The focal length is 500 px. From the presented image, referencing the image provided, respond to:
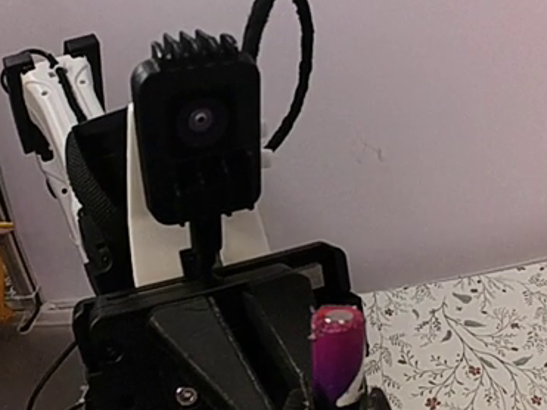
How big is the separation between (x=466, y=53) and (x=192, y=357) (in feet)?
2.12

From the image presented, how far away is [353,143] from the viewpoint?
704 mm

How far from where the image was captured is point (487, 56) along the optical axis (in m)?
0.65

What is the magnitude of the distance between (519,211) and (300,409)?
798 millimetres

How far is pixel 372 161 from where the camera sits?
0.72 m

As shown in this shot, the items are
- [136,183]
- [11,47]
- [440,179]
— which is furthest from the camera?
[440,179]

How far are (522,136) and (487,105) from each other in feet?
0.29

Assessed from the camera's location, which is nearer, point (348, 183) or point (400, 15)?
point (400, 15)

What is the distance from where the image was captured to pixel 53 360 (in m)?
0.68

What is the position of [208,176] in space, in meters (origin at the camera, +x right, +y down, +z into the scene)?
(-0.019, -0.008, 0.148)

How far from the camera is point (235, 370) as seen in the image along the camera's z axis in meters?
0.12

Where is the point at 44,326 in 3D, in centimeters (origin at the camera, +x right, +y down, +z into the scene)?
(-37.1, 20.2, 74.9)

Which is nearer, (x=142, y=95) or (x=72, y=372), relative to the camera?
(x=142, y=95)

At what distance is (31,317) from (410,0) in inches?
30.01

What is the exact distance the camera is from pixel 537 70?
66.3 cm

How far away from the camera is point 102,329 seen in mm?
147

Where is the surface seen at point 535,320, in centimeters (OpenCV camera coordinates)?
(36.5, 17.3, 63.4)

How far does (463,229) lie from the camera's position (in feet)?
2.56

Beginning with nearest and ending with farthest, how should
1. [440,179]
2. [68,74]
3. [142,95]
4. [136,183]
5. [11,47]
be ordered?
[142,95] → [136,183] → [68,74] → [11,47] → [440,179]

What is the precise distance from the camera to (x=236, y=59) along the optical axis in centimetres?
13.3

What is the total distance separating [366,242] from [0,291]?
578mm

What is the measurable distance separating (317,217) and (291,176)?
79mm

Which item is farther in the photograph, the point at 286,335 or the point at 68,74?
the point at 68,74
